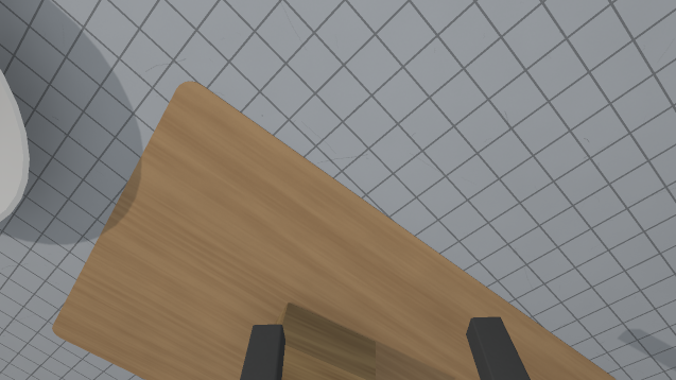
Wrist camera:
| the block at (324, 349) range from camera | 232 mm. |
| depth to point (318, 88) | 181 mm. |
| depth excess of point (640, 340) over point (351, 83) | 61 mm. |
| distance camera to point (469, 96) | 176 mm. |
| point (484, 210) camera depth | 205 mm. |
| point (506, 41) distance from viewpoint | 164 mm. |
